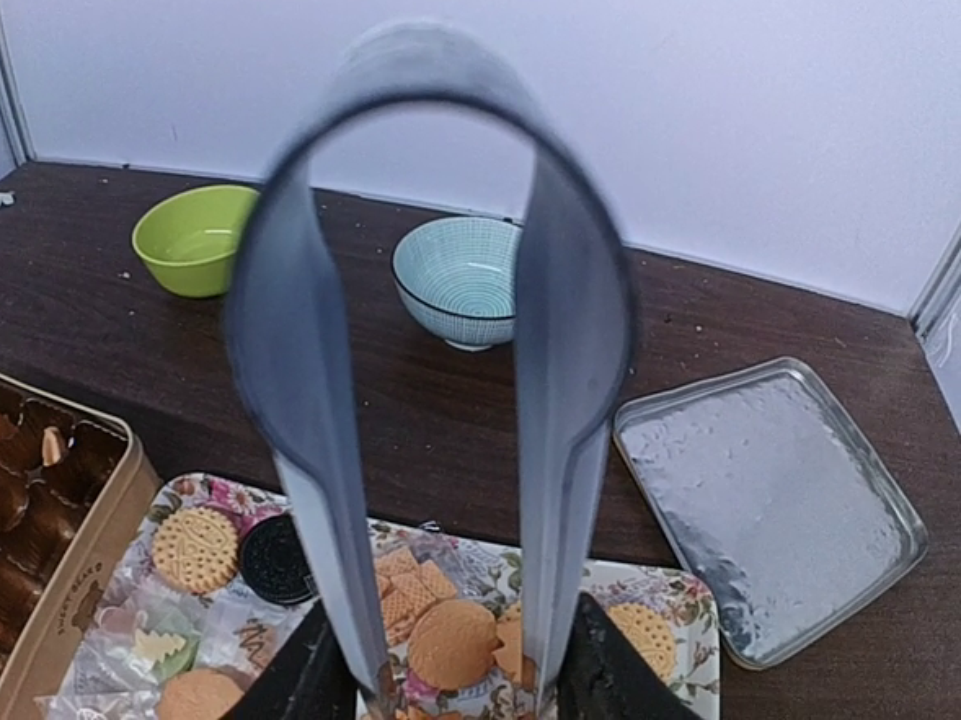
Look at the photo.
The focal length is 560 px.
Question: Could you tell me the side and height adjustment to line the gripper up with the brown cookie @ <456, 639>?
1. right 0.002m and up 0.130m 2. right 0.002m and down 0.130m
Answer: 2. right 0.002m and down 0.130m

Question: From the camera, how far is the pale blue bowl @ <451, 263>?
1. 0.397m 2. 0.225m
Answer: 1. 0.397m

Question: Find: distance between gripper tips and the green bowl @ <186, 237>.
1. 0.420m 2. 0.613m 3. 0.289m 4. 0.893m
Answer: 1. 0.420m

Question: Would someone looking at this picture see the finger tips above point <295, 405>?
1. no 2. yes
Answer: 1. no

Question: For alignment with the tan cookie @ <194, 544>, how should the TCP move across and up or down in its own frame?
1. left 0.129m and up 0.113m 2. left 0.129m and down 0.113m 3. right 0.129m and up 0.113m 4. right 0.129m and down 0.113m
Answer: 2. left 0.129m and down 0.113m

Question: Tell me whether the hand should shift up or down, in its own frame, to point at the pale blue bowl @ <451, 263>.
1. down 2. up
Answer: 1. down

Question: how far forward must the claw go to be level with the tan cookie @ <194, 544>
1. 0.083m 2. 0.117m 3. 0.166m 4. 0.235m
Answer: 2. 0.117m

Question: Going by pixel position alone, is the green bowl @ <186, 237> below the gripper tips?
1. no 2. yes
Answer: 1. no

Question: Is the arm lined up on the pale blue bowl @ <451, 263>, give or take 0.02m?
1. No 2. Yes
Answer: 1. No

